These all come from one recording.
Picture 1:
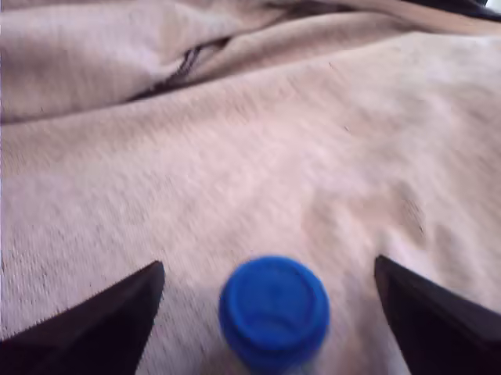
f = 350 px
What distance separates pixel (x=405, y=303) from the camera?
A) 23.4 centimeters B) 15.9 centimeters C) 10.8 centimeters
C
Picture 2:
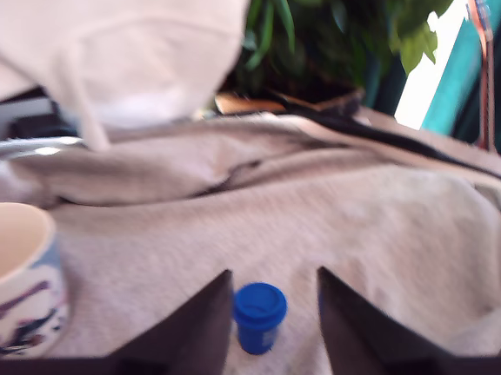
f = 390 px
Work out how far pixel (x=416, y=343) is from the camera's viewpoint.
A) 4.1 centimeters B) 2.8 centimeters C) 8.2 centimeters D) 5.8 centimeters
C
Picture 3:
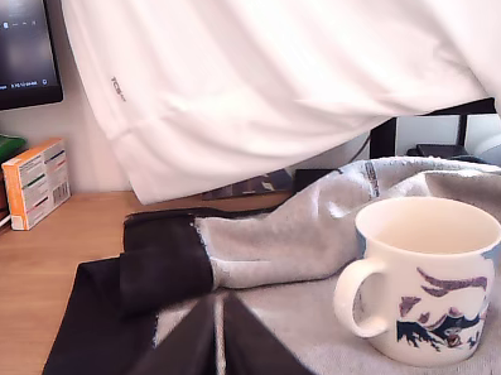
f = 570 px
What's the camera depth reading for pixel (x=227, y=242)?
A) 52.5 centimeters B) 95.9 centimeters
A
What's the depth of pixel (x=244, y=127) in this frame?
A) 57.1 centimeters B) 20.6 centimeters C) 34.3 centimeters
A
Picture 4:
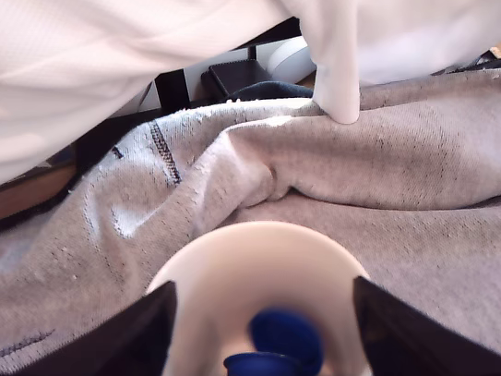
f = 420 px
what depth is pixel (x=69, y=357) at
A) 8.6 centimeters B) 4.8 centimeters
A
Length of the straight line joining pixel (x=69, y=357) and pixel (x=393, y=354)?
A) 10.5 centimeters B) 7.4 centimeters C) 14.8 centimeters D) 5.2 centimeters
B
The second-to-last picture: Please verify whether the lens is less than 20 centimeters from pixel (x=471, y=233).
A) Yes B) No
B
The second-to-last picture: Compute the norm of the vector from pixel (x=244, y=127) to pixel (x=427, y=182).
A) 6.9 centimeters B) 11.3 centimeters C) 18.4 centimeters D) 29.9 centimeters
C
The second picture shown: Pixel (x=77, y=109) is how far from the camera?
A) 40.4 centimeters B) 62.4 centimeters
A
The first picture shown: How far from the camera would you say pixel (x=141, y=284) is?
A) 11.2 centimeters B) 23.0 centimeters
A
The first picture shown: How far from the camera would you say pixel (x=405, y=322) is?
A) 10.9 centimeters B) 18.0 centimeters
A
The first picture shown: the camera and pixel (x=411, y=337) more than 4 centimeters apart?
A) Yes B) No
A
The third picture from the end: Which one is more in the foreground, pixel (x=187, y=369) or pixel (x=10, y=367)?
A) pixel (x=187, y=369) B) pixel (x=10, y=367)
B
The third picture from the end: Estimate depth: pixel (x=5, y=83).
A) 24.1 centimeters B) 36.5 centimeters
B
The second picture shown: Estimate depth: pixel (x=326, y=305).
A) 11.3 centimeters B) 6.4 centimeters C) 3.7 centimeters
A
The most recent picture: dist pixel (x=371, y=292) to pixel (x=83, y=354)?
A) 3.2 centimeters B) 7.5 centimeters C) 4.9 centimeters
B
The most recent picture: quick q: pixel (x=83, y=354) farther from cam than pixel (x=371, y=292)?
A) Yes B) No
B
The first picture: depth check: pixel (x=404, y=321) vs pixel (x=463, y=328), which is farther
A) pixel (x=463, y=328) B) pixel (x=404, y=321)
B
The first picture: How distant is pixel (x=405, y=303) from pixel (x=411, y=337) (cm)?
1.0 centimeters
